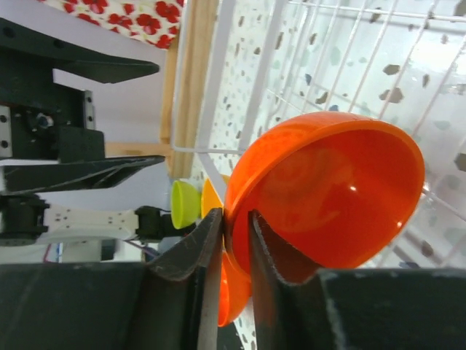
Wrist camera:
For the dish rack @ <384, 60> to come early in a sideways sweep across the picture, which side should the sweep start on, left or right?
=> Right.
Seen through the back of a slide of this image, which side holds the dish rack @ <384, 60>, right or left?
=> Left.
